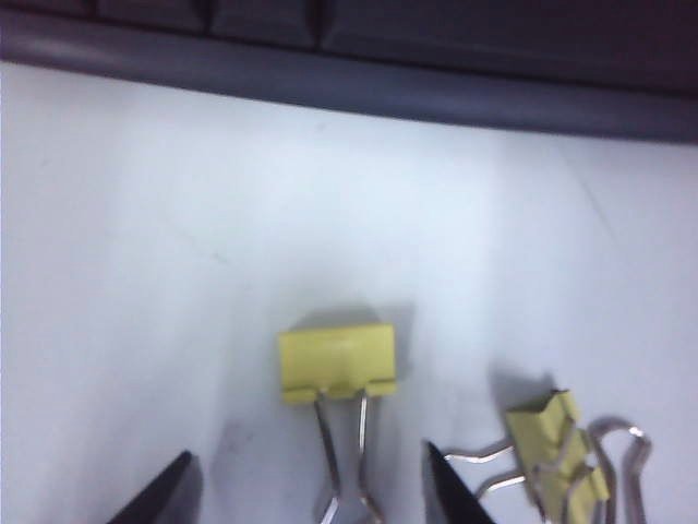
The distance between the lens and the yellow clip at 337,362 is 10.5 centimeters.
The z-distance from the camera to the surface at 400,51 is 10.5 centimeters.
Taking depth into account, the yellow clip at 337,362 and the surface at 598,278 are 6.8 centimeters apart.
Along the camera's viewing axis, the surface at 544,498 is 11.1 centimeters out.
